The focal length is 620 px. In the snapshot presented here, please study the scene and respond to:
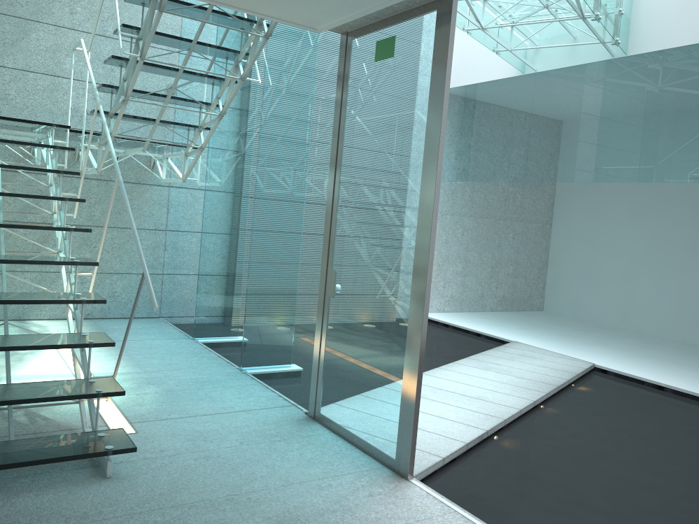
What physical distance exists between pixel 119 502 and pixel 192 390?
1.41 m

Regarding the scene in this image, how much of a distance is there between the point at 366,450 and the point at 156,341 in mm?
2460

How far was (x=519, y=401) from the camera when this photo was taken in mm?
4025

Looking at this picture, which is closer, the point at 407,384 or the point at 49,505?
the point at 49,505

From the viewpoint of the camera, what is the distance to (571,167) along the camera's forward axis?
5.66 metres

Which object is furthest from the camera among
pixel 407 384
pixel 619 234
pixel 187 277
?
pixel 619 234

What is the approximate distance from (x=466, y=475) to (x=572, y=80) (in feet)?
13.5

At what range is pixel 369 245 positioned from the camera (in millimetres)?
2958

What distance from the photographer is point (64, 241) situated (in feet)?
11.5

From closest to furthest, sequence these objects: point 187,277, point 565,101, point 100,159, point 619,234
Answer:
point 100,159, point 187,277, point 565,101, point 619,234

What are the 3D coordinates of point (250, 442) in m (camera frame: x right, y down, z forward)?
(-0.46, 0.84, 2.93)

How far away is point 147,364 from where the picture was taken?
4.10 metres

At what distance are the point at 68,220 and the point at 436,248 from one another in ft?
13.6

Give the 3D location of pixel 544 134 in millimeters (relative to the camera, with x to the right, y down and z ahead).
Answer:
(1874, -1223, 5923)

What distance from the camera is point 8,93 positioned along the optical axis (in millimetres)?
4863

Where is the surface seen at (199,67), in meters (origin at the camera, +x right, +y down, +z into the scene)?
(-1.24, -1.61, 5.08)

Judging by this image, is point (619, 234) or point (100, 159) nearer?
point (100, 159)

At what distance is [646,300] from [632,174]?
9.30 feet

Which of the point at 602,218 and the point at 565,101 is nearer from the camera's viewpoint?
the point at 565,101

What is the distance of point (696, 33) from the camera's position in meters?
4.74

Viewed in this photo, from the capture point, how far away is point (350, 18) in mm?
2807

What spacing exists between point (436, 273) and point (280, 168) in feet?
13.5

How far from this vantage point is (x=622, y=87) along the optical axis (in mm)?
5254
